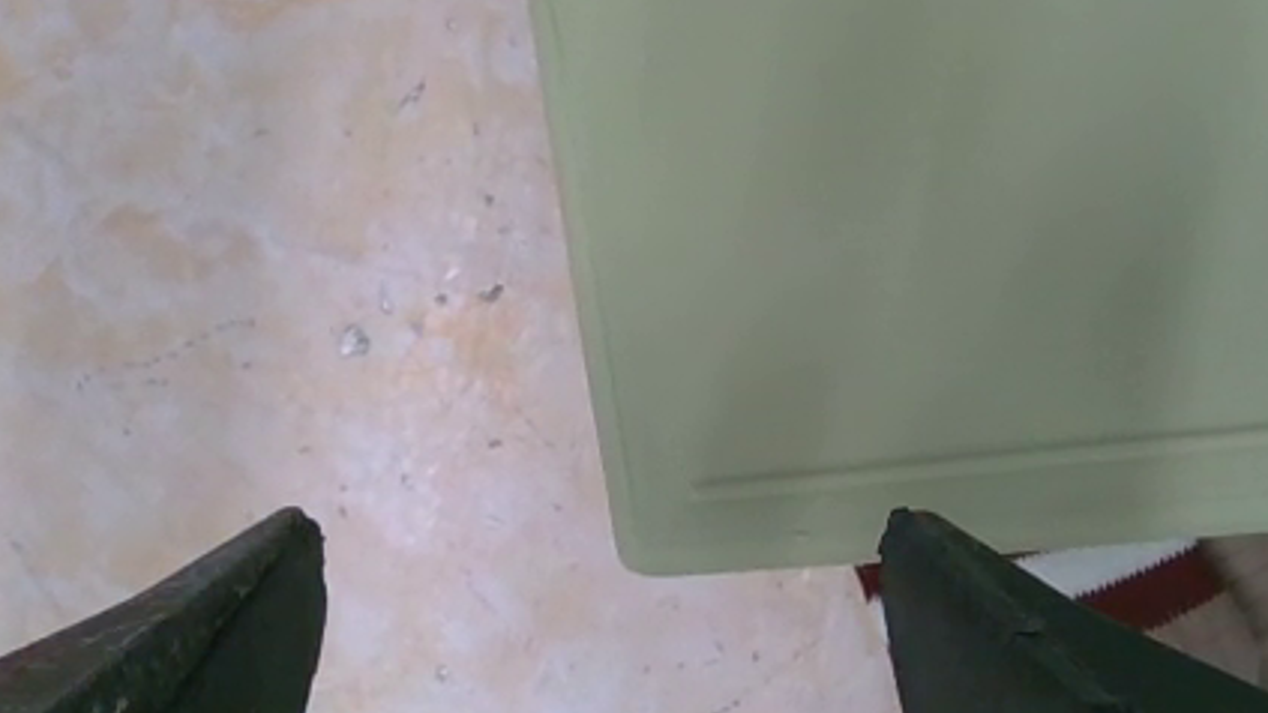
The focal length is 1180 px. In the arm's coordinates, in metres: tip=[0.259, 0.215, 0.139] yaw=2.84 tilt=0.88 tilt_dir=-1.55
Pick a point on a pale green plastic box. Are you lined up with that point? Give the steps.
Pale green plastic box: at (1029, 64)
Spot straight below the gripper: (707, 486)
Error right in the picture ≈ 0.048 m
Error up in the picture ≈ 0.063 m
Picture right, in the arm's axes = (cos(yaw), sin(yaw)) = (cos(2.84), sin(2.84)) = (-0.955, 0.297)
Picture up, in the arm's axes = (-sin(yaw), cos(yaw)) = (-0.297, -0.955)
Move = error right × picture right + error up × picture up = 0.048 × (-0.955, 0.297) + 0.063 × (-0.297, -0.955) = (-0.065, -0.046) m
Goal = tip + move = (0.259, 0.215) + (-0.065, -0.046) = (0.194, 0.169) m
Distance to move = √((-0.065)² + (-0.046)²) = 0.080 m
Lined up (within 0.02 m)? 0.080 ≥ 0.02, so no
